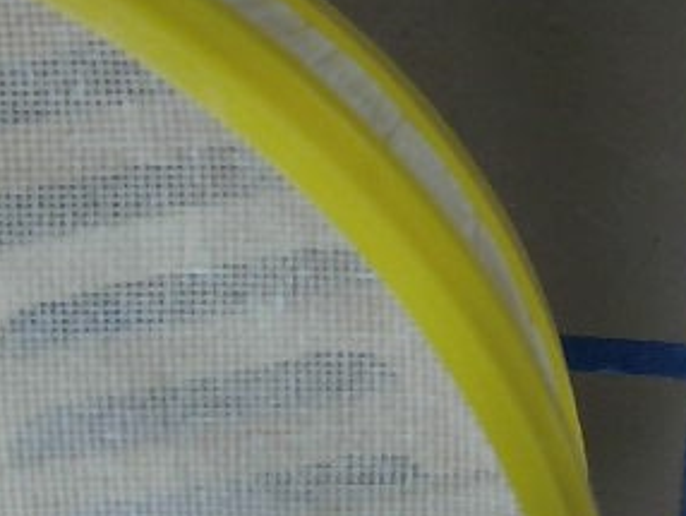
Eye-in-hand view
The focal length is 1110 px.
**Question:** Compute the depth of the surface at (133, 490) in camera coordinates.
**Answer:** approx. 18.2 cm

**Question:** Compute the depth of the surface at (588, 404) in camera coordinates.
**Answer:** approx. 30.0 cm

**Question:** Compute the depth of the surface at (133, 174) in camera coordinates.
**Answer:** approx. 15.8 cm

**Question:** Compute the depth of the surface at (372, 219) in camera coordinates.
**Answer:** approx. 11.2 cm

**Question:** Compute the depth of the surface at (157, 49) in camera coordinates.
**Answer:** approx. 10.8 cm

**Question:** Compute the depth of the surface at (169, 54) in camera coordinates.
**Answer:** approx. 10.8 cm

